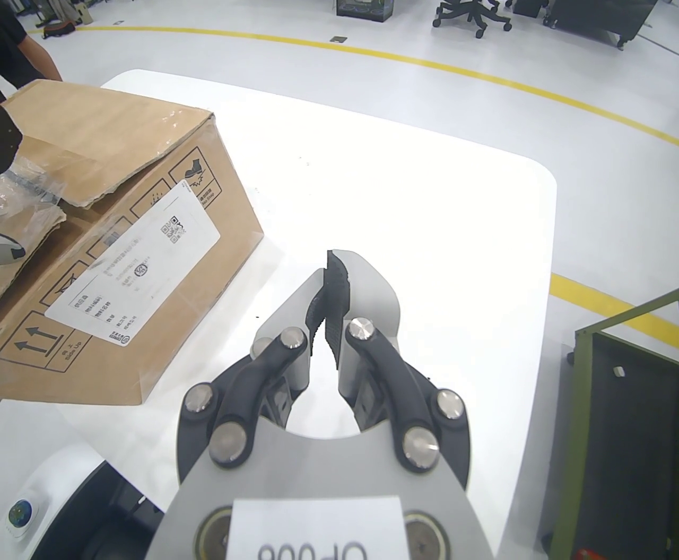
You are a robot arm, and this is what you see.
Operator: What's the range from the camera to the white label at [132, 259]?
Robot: Around 18.7 cm.
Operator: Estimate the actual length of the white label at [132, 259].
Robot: Around 12.9 cm long.
